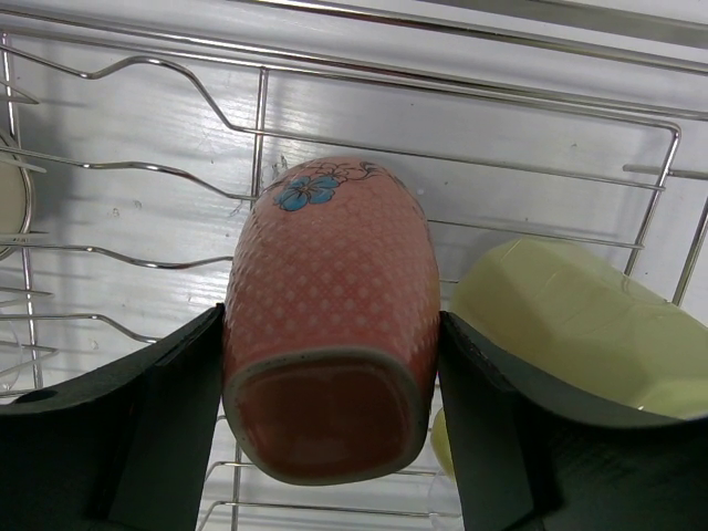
Q1. Any idea how wide the mug at (x=333, y=298) is? Reply in plain English.
A1. It's about 6.1 centimeters across.

Q2. Let me know the depth of the dish rack at (x=200, y=118). Reply in plain English.
A2. 21.5 centimeters or so.

Q3. How big is the mug at (x=333, y=298) along its longest side? Reply in plain English.
A3. Looks like 11.4 centimeters.

Q4. Tell me the distance from the viewpoint to the mug at (x=333, y=298). Reply in plain English.
A4. The depth is 11.2 centimeters.

